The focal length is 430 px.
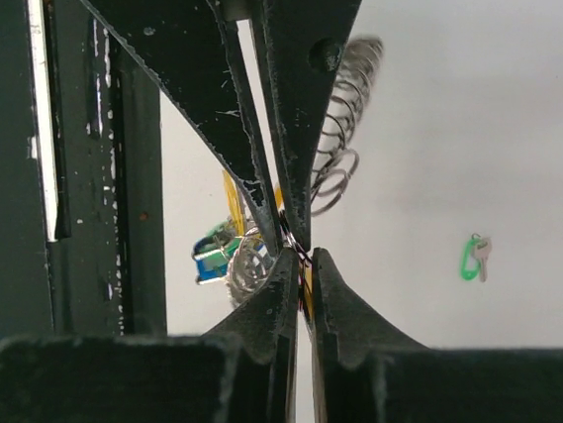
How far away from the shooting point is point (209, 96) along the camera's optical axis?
0.308 ft

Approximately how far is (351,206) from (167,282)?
0.197 metres

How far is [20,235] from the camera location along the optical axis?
0.388 metres

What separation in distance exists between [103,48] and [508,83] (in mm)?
394

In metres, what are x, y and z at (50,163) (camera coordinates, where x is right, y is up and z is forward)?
(-0.198, 0.041, 0.379)

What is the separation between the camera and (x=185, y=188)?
40.6 centimetres

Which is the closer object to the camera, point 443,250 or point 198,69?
point 198,69

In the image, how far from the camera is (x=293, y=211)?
131 millimetres

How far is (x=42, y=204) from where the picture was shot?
0.385 metres

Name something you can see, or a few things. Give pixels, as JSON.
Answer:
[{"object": "blue-headed key", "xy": [208, 258]}]

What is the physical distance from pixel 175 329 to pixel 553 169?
446mm

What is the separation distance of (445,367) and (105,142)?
39.6cm

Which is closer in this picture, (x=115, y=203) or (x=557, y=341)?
(x=115, y=203)

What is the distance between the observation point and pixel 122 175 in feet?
1.301

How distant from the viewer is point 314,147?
0.112m

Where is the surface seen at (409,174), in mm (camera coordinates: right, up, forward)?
(133, 38, 435)

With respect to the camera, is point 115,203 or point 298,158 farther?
point 115,203

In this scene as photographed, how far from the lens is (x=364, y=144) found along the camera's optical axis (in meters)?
0.420
